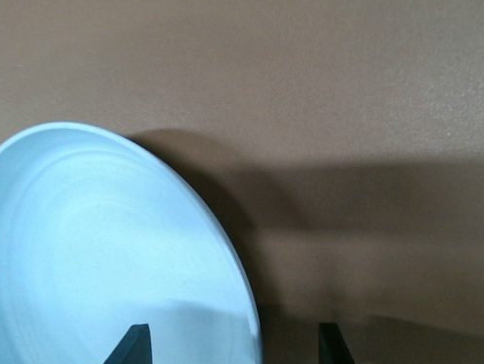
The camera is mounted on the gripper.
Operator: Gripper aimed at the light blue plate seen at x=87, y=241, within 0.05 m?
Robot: no
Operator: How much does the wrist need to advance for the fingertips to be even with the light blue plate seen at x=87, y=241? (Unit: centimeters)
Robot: 5.7 cm
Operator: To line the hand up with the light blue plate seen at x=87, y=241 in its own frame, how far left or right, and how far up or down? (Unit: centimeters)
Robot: left by 8.7 cm, up by 2.9 cm
